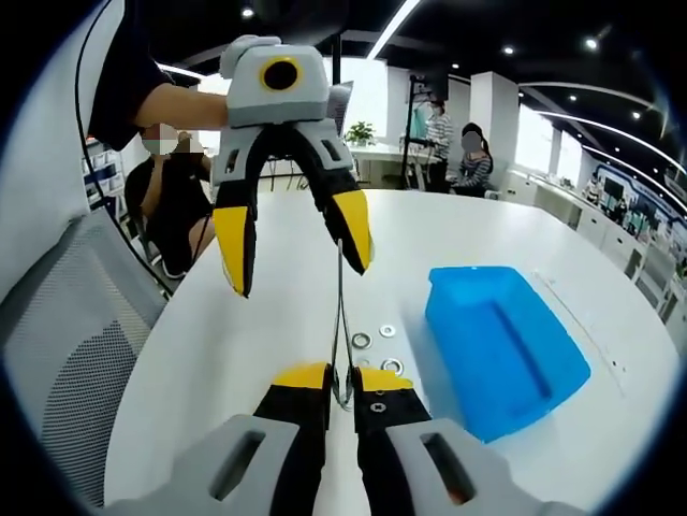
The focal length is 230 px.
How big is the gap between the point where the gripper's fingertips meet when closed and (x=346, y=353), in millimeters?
67

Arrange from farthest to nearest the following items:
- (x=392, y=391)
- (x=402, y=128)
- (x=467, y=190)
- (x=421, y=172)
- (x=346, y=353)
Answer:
(x=402, y=128) → (x=421, y=172) → (x=467, y=190) → (x=346, y=353) → (x=392, y=391)

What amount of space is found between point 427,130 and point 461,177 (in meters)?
0.627

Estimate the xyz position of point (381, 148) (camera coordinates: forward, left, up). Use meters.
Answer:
(2.338, -0.421, 1.294)

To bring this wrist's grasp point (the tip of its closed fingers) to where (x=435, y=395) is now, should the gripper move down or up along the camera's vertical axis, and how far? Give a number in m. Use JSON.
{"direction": "down", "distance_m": 0.046}

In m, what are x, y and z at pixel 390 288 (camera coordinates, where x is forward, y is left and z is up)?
(0.269, -0.055, -0.032)

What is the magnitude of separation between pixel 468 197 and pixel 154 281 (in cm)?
84.4

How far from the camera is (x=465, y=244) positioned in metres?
0.374

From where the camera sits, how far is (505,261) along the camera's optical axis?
327mm

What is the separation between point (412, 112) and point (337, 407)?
193.0 centimetres

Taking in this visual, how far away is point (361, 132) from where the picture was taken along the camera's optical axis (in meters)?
2.644

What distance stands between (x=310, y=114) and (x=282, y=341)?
0.646 ft

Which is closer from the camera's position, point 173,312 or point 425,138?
point 173,312

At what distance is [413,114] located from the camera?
145.5 cm

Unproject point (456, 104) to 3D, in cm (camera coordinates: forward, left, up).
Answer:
(315.5, -213.4, 299.9)

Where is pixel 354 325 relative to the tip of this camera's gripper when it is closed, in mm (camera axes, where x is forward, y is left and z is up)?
(94, -6, 0)

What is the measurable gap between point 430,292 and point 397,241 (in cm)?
17.6

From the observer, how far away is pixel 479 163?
1.604 metres

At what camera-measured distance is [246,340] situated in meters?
0.194

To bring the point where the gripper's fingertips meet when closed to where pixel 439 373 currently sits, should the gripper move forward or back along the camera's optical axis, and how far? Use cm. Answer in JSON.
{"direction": "forward", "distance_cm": 4.3}

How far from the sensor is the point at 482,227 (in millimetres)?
453

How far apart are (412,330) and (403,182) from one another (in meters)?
1.974

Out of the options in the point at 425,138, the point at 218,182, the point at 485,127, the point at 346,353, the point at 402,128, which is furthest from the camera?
the point at 402,128

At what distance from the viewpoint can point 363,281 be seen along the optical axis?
0.280m

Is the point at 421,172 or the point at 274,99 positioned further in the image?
the point at 421,172

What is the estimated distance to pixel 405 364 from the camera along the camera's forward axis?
0.179 m

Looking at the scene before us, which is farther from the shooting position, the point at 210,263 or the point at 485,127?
the point at 485,127
